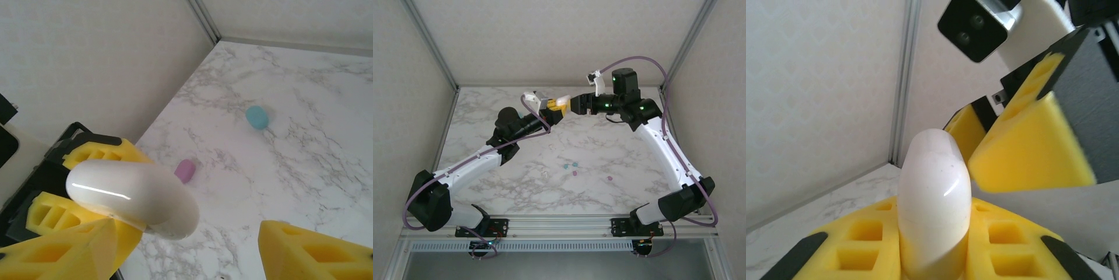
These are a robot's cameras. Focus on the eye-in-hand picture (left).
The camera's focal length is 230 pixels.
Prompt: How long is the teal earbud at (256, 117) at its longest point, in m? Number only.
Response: 0.060

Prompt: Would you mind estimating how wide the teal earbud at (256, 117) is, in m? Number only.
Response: 0.043

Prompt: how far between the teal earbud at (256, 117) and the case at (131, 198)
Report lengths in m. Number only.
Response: 0.474

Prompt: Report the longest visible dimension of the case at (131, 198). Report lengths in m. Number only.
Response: 0.058

